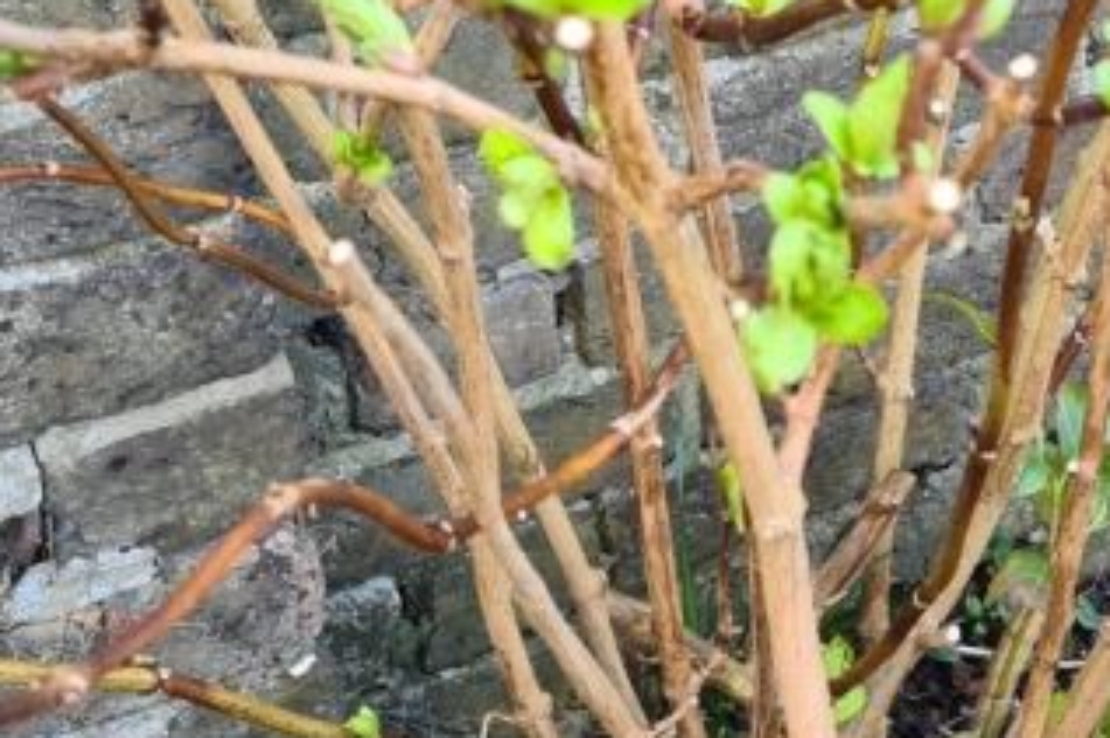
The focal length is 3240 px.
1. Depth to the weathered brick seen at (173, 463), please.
About 5.5 ft
